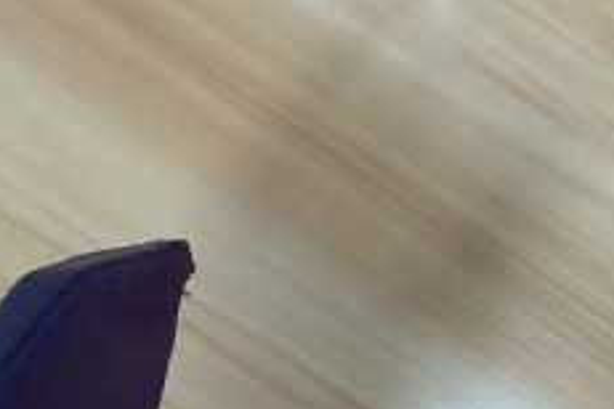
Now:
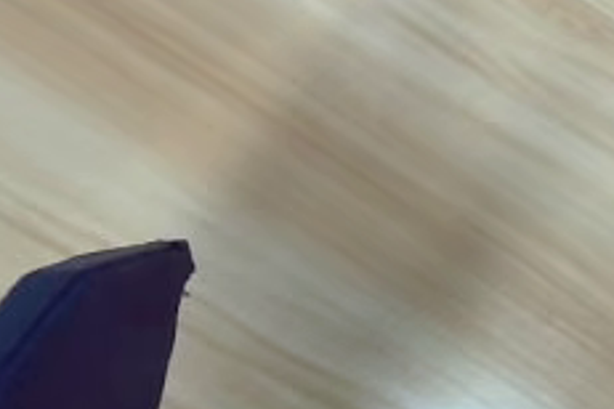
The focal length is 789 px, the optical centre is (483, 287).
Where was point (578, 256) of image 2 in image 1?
out of view
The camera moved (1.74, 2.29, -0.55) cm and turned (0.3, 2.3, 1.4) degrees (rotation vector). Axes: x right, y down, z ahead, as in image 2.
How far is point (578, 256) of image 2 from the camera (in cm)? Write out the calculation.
In image 1: out of view, so can't triangulate
Estimated depth ≈ 32.4 cm
